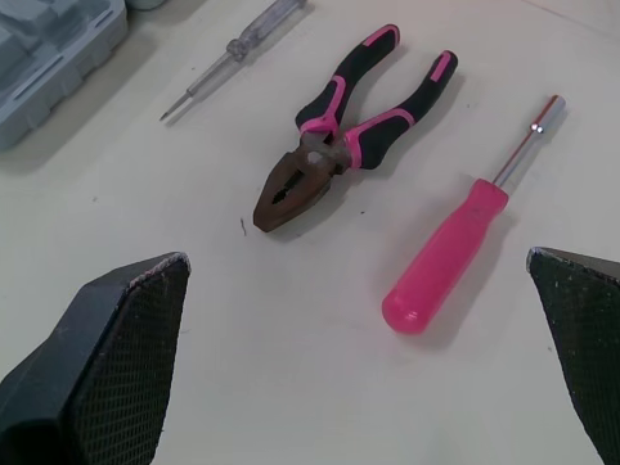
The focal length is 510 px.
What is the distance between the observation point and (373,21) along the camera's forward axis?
0.30 m

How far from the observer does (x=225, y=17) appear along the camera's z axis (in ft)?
0.99

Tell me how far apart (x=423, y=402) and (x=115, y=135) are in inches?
7.58

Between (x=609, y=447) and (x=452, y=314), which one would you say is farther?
(x=452, y=314)

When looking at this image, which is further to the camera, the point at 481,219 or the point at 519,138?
the point at 519,138

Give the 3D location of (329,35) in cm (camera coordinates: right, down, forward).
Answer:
(1.1, -11.7, 29.5)

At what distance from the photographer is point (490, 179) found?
0.25 metres

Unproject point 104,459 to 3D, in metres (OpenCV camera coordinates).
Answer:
(-0.026, 0.029, 0.064)

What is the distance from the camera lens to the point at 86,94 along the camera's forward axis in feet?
0.86

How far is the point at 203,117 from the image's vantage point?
26.2 cm

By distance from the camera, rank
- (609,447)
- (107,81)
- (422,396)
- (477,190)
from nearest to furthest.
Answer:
(609,447) < (422,396) < (477,190) < (107,81)

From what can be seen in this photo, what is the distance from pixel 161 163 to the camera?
24.7cm

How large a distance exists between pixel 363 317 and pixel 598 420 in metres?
0.14

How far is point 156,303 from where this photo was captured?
83 millimetres

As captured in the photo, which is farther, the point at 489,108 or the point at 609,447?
the point at 489,108

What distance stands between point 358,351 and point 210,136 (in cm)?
13.0

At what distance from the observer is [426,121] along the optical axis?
26.5cm

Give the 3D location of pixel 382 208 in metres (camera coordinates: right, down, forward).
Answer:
(0.034, -0.012, 0.239)

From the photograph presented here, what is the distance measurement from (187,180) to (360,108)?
0.10 metres

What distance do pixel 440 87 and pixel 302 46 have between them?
0.273 ft

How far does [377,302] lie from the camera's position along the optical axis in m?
0.22

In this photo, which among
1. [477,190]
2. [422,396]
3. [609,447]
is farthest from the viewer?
[477,190]

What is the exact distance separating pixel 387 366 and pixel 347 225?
0.07 metres
